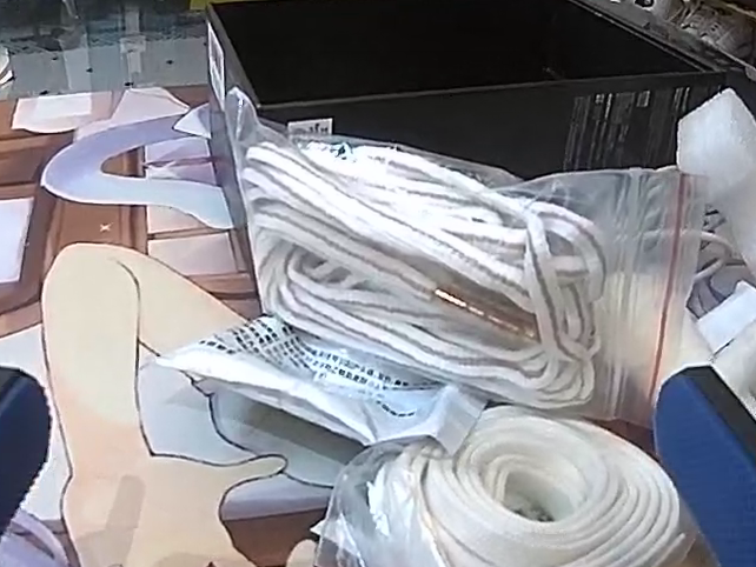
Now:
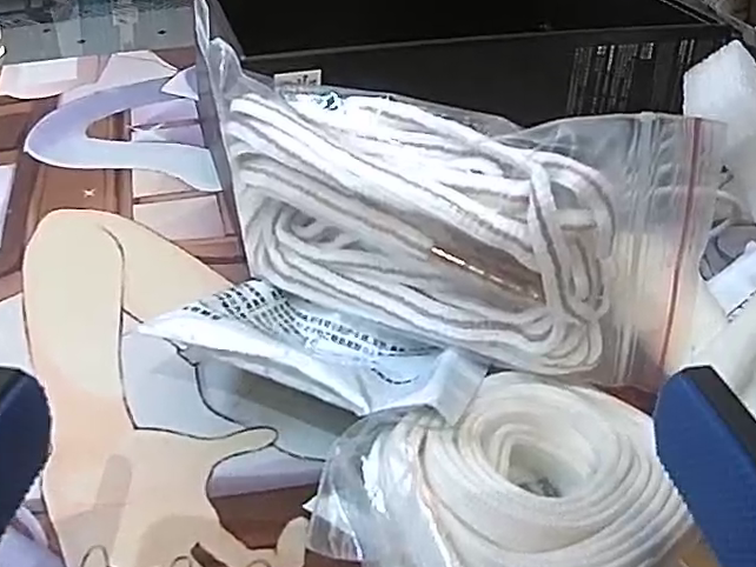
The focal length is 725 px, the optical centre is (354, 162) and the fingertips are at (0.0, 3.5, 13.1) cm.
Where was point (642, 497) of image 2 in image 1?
[628, 523]
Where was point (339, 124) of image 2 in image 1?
[349, 172]
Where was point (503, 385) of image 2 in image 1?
[500, 418]
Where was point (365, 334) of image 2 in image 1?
[371, 369]
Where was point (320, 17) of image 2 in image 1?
[331, 65]
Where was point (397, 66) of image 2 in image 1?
[404, 115]
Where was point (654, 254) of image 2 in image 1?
[643, 296]
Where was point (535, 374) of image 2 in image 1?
[530, 408]
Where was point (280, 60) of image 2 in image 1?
[294, 108]
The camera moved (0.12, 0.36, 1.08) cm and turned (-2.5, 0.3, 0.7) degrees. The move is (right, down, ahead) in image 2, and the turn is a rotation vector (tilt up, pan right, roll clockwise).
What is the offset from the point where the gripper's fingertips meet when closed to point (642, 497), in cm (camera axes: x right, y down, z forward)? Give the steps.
In image 1: (628, 523)
Lens distortion: too large to triangulate
Estimated depth ≈ 11.8 cm
Right of the camera ≈ 5.4 cm
Down from the camera ≈ 6.3 cm
From the fingertips = (right, down, depth) − fingertips = (5.4, 6.3, 11.8) − (0.0, 3.5, 13.1) = (5.4, 2.8, -1.3) cm
Between the fingers? no
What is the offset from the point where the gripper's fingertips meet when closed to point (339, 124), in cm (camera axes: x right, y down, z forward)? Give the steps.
In image 1: (349, 172)
Lens distortion: too large to triangulate
Estimated depth ≈ 15.9 cm
Right of the camera = (x − centre x) × depth ÷ focal length = (339 − 354) × 15.9 ÷ 725 = -0.3 cm
Down from the camera = (y − centre y) × depth ÷ focal length = (124 − 162) × 15.9 ÷ 725 = -0.8 cm
From the fingertips = (right, down, depth) − fingertips = (-0.3, -0.8, 15.9) − (0.0, 3.5, 13.1) = (-0.3, -4.3, 2.8) cm
Between the fingers? no
